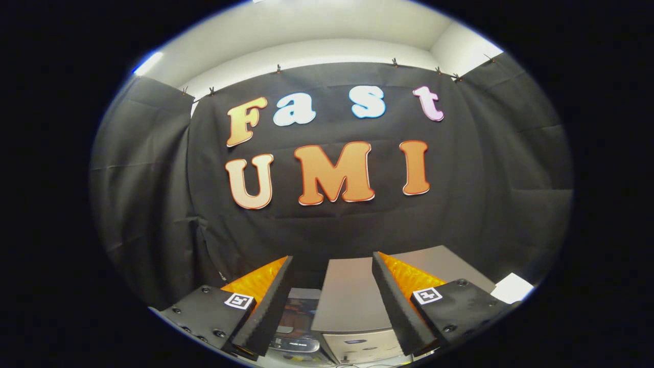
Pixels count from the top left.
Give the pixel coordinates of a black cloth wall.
(332, 225)
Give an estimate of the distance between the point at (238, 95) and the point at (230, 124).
Approx. 272 millimetres
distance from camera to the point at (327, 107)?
Approx. 796 millimetres
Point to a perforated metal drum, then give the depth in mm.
I can't tell, because I don't see any perforated metal drum.
